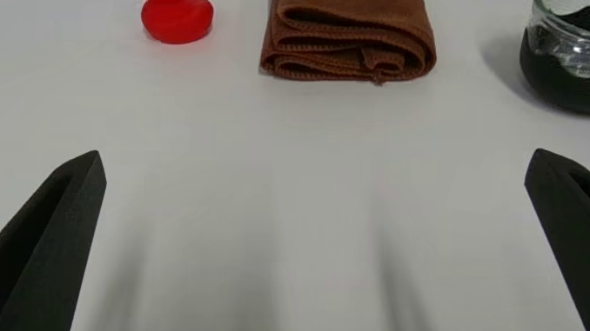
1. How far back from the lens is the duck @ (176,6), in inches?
14.2in
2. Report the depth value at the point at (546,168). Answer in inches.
4.5in
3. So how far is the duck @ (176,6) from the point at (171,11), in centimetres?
0.5cm
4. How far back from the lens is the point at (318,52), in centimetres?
33.2cm
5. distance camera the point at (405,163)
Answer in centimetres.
27.5cm
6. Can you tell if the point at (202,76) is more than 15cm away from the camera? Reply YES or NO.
YES
